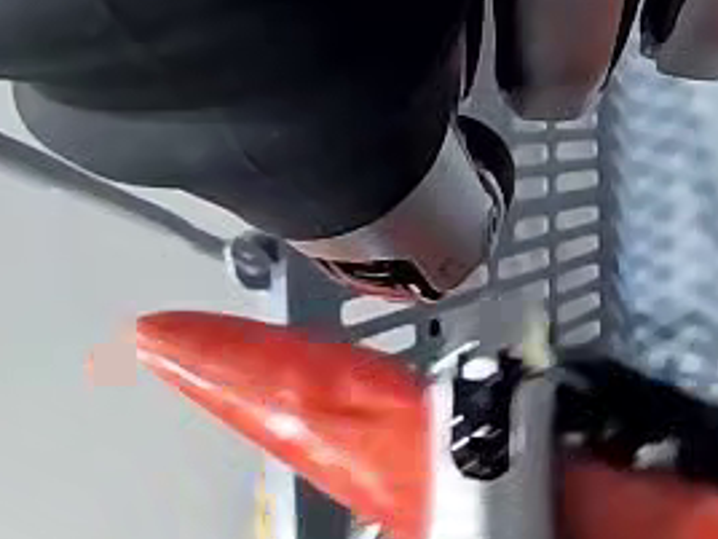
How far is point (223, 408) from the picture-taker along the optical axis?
19.4 centimetres

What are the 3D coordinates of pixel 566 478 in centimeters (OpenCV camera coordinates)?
(4.4, 4.4, 17.4)

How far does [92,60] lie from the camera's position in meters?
0.067

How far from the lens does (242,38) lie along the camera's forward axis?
0.062 metres

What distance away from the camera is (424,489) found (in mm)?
174

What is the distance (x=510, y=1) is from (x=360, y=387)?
0.375 ft

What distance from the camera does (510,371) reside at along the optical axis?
0.561ft

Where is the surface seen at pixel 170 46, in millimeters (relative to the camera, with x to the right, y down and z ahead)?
(-15, -18, 64)

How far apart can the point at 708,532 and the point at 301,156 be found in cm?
13.6

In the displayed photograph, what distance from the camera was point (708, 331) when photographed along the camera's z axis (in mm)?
382

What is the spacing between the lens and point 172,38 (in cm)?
6.3

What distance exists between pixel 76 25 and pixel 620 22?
6.3 cm

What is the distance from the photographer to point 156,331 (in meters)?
0.203

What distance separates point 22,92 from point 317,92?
1.21 inches

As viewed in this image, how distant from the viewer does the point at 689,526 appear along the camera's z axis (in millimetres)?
169

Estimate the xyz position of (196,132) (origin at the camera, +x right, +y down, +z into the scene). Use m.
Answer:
(-0.015, -0.013, 0.076)
